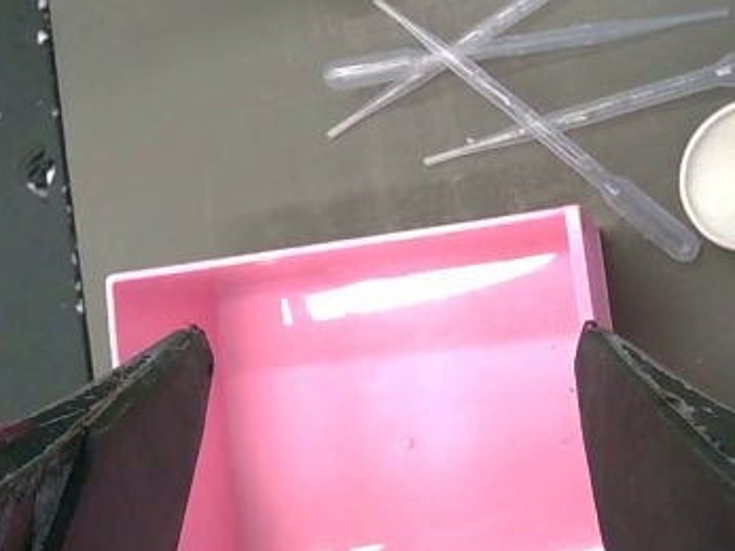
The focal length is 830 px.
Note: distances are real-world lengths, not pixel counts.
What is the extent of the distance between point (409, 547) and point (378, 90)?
0.604 feet

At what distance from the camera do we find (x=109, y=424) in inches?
3.99

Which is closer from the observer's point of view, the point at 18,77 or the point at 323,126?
the point at 323,126

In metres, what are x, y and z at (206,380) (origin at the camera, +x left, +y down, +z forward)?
(0.028, 0.018, 0.148)

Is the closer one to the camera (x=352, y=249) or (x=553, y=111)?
(x=352, y=249)

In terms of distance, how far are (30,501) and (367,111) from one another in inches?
10.98

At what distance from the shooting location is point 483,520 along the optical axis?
1.044 feet

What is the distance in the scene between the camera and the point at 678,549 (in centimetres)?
9.4

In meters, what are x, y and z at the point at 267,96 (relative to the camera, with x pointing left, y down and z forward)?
(0.043, -0.078, 0.361)

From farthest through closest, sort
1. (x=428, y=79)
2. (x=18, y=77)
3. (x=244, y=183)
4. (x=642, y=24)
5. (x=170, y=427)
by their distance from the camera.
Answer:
1. (x=18, y=77)
2. (x=244, y=183)
3. (x=428, y=79)
4. (x=642, y=24)
5. (x=170, y=427)

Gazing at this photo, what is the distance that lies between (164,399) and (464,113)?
0.764ft

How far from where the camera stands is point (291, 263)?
11.59 inches

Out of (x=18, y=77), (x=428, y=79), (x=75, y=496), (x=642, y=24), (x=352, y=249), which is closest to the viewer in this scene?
(x=75, y=496)

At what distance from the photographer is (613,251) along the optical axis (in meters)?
0.307

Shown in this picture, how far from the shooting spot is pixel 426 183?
334 mm

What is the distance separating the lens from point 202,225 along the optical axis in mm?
370

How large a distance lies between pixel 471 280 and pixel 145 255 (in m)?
0.153

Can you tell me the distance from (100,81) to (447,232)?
0.218 m

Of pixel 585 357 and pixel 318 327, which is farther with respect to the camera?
pixel 318 327

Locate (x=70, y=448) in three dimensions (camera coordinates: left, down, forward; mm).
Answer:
(32, 19, 94)

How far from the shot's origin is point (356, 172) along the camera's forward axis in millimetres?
345

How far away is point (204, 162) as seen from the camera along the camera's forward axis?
0.371m

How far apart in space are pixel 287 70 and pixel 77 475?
28.9 centimetres
